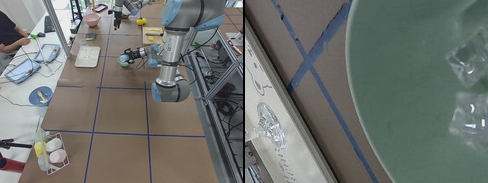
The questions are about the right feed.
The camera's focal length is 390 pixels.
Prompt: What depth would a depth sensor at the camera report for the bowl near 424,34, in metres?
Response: About 0.20 m

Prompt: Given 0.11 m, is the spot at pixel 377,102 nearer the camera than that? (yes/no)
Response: No

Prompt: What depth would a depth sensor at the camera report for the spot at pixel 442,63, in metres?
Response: About 0.21 m

